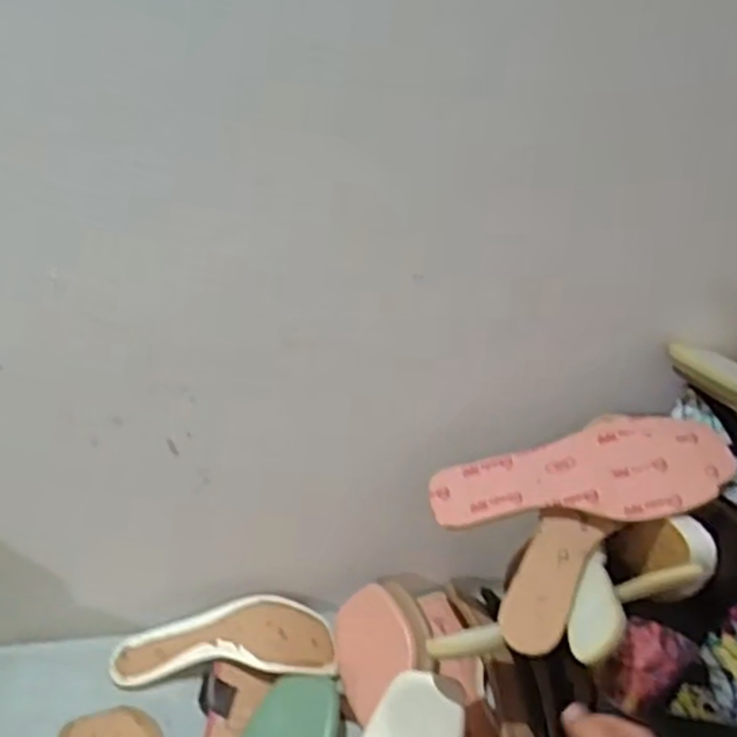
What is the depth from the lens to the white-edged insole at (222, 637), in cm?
79.1
